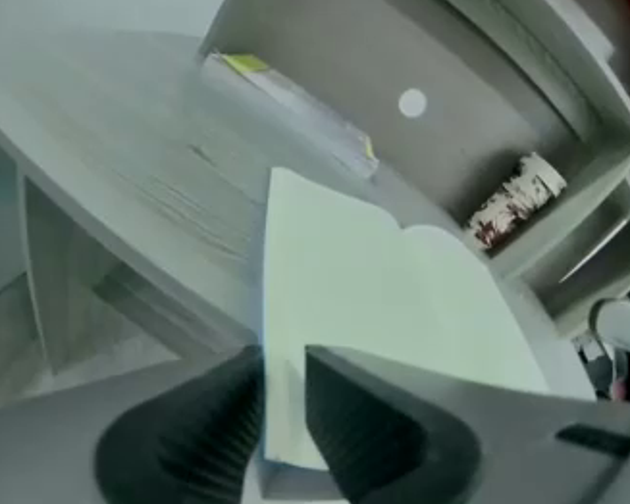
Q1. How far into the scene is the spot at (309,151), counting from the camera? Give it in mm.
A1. About 313 millimeters.

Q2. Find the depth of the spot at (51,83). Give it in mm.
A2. 129 millimeters, roughly.

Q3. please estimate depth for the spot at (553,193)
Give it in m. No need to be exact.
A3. Approximately 0.41 meters.

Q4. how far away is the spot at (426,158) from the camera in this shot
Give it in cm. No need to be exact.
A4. Roughly 50 centimeters from the viewpoint.

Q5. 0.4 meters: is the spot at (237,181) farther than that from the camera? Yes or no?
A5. no

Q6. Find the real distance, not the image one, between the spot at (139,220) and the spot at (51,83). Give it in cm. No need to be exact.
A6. Estimated: 13 centimeters.

